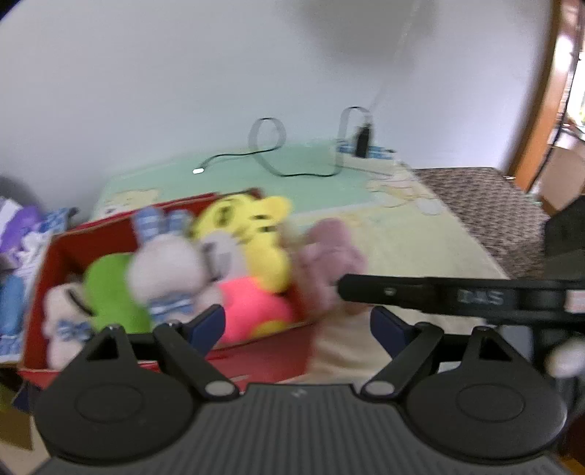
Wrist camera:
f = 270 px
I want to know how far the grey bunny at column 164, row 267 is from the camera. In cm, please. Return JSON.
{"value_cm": 21.4}
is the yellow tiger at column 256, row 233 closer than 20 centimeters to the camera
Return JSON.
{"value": false}
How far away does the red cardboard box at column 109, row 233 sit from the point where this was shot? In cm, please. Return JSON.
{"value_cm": 27.6}
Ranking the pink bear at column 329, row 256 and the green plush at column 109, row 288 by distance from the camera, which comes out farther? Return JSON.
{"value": "pink bear"}
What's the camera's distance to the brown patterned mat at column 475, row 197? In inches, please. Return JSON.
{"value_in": 32.3}
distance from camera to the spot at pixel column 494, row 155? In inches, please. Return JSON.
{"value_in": 39.0}
